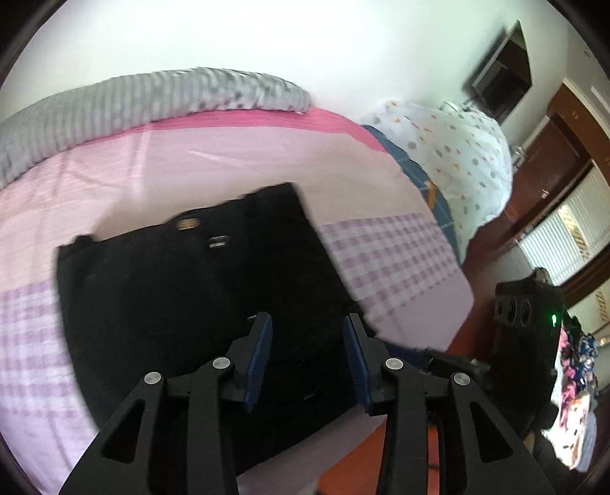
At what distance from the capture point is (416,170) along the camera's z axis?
2.067 ft

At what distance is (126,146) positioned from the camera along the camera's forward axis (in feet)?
0.843

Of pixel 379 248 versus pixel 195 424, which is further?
pixel 379 248

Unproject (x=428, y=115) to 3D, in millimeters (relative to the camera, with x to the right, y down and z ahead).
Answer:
(508, -584, 739)

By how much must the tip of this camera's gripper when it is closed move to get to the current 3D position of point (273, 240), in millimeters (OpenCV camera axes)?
(-26, -49, 64)

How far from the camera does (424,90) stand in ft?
2.335

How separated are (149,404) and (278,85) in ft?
1.775

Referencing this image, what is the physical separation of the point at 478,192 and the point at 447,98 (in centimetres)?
54.3

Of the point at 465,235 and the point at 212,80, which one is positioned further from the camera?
the point at 465,235

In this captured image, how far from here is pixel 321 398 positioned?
165 mm

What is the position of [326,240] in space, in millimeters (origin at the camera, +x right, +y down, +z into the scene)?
(27, -21, 287)

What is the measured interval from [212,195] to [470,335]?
136.1 cm

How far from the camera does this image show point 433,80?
0.667 meters

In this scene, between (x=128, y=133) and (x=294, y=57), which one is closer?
(x=128, y=133)

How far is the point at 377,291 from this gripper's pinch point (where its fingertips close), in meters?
0.164

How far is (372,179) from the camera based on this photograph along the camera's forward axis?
421 mm

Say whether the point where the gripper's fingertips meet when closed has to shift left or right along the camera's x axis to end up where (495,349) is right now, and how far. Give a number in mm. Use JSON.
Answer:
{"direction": "right", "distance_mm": 173}

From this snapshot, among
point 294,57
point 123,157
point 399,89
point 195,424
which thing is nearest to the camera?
point 195,424

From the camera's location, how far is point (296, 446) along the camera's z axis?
14.8cm

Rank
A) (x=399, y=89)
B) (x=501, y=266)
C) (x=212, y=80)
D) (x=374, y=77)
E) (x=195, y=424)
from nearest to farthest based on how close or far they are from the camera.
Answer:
(x=195, y=424)
(x=212, y=80)
(x=374, y=77)
(x=399, y=89)
(x=501, y=266)

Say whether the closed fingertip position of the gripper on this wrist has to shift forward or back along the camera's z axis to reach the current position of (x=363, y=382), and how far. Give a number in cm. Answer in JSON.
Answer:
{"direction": "back", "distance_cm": 5.9}

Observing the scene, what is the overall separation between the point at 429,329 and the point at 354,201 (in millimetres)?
220

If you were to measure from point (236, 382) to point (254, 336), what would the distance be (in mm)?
26

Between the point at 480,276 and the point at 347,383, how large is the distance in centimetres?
176.5

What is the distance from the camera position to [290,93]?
0.424m

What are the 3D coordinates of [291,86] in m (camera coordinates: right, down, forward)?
(-0.029, -0.385, 0.429)

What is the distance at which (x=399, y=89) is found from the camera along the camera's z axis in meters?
0.676
